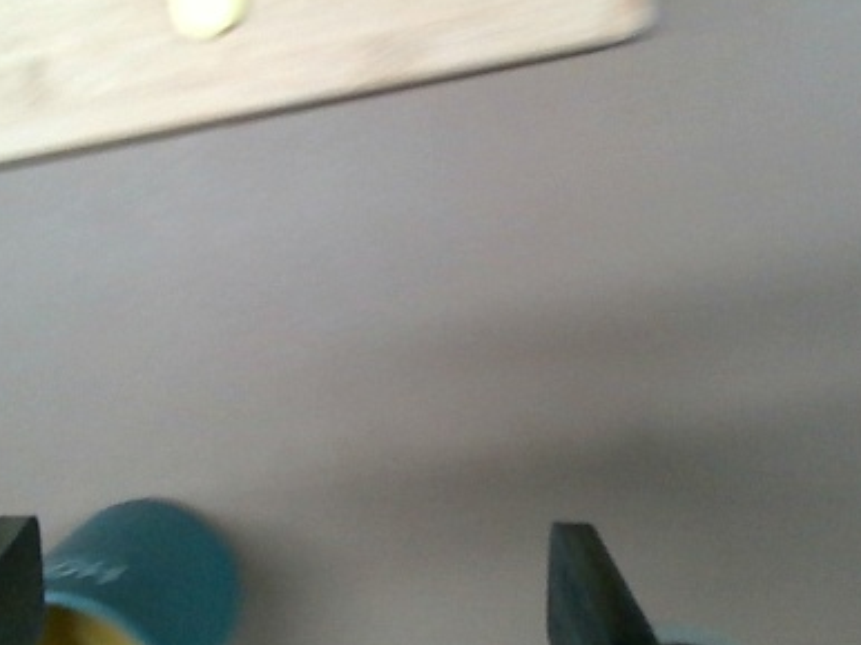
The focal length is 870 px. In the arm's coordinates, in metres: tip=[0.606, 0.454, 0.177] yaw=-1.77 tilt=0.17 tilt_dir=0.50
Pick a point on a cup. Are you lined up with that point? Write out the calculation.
Cup: pixel (132, 634)
Spot straight below the gripper: (381, 381)
Offset right in the picture ≈ -0.072 m
Offset up in the picture ≈ -0.064 m
Picture right, in the arm's axes = (cos(yaw), sin(yaw)) = (cos(-1.77), sin(-1.77)) = (-0.198, -0.980)
Picture up, in the arm's axes = (-sin(yaw), cos(yaw)) = (0.980, -0.198)
Move = offset right × picture right + offset up × picture up = -0.072 × (-0.198, -0.980) + (-0.064) × (0.980, -0.198) = (-0.048, 0.083) m
Goal = tip + move = (0.606, 0.454) + (-0.048, 0.083) = (0.558, 0.537) m
Distance to move = √((-0.048)² + 0.083²) = 0.096 m
Lined up (within 0.02 m)? 0.096 ≥ 0.02, so no
